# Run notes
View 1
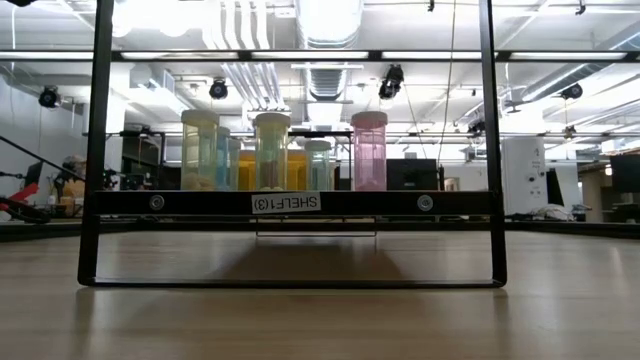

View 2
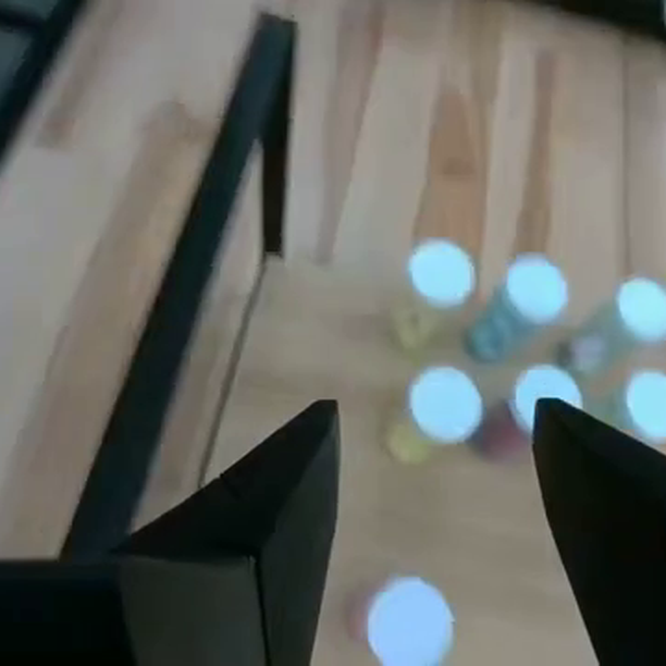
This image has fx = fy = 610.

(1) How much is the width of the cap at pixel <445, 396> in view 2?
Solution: About 2.7 cm.
